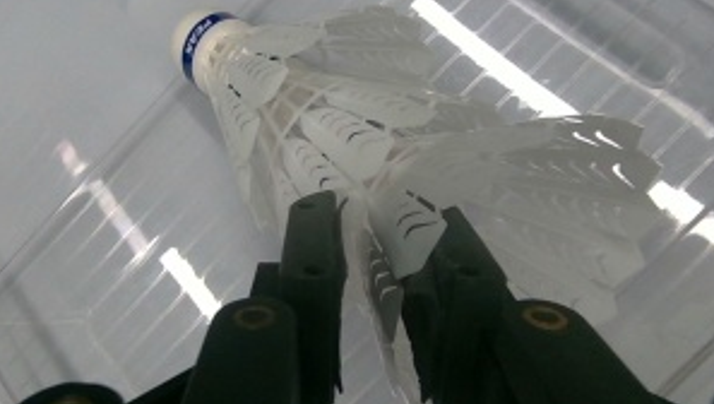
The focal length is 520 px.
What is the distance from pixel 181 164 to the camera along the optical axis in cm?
18.0

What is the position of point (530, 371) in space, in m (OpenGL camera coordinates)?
(0.021, -0.021, -0.064)

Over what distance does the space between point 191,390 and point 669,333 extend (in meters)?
0.131

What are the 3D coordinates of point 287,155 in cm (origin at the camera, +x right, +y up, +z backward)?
(-1.7, 1.1, -12.4)

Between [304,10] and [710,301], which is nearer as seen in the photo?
[710,301]

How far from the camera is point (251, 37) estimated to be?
5.56 inches

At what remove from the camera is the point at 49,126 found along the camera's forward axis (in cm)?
19.8

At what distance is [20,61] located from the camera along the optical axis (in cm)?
20.8

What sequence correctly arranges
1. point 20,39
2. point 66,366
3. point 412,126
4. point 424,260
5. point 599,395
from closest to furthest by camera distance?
point 599,395
point 424,260
point 412,126
point 66,366
point 20,39

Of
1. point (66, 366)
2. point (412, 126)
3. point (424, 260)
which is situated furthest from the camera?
point (66, 366)

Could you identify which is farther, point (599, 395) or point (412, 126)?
point (412, 126)

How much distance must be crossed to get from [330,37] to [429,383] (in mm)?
92

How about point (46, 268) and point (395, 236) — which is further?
point (46, 268)

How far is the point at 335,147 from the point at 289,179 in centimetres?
1.5

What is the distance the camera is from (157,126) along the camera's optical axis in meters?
0.185

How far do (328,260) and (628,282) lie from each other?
0.093 meters

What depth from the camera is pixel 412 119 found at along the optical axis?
0.395ft

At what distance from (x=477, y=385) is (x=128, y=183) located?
0.487 ft

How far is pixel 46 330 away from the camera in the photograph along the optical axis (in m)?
0.179

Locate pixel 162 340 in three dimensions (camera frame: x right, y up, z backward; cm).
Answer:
(-6.5, -4.6, -16.9)

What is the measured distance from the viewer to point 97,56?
19.9 cm

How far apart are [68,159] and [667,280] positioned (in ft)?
0.663

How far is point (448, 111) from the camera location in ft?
0.439
